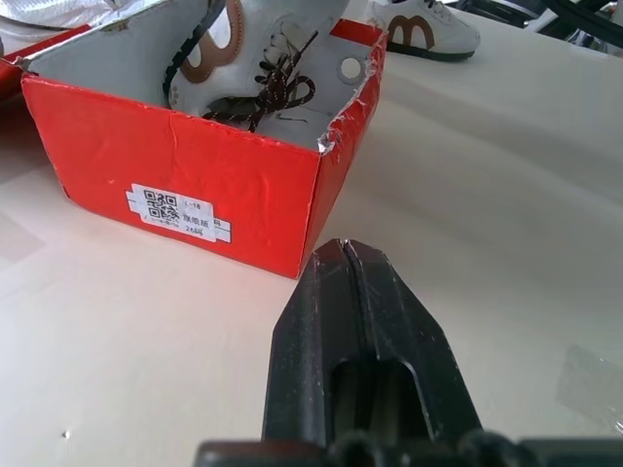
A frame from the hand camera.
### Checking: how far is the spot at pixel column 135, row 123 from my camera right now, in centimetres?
17.4

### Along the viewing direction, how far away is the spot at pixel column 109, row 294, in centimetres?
19.3

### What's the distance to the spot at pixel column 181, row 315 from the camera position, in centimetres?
19.0

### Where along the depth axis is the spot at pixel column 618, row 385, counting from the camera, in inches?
7.8

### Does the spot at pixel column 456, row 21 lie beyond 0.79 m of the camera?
no

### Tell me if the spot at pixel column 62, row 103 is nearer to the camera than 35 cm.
yes

